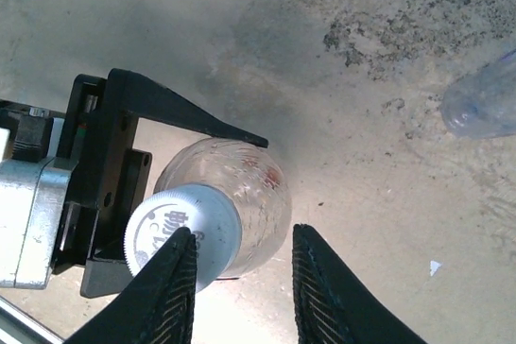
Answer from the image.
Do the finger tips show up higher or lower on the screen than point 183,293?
higher
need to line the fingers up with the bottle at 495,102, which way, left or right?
right
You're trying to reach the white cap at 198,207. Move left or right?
left
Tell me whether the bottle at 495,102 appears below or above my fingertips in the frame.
above
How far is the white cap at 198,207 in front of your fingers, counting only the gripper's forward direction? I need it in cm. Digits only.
1.0
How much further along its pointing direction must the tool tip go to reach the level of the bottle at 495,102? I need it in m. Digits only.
0.159
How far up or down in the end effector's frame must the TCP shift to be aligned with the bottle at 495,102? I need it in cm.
down 3.2
